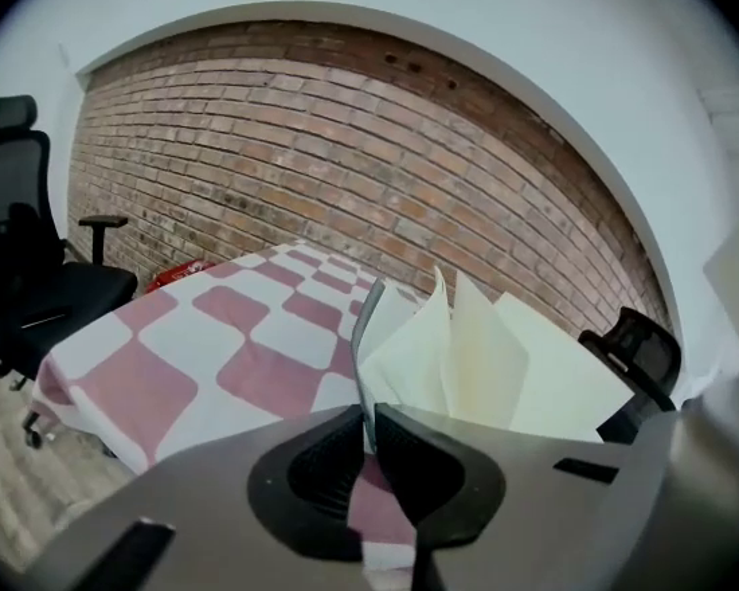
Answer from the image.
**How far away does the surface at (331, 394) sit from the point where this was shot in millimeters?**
172 millimetres

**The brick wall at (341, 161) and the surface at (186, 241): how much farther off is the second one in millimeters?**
99 millimetres

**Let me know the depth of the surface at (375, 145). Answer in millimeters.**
498 millimetres

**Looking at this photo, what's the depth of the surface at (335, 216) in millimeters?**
573 millimetres

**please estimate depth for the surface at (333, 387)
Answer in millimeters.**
180 millimetres

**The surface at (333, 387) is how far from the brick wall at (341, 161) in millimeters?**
579 millimetres

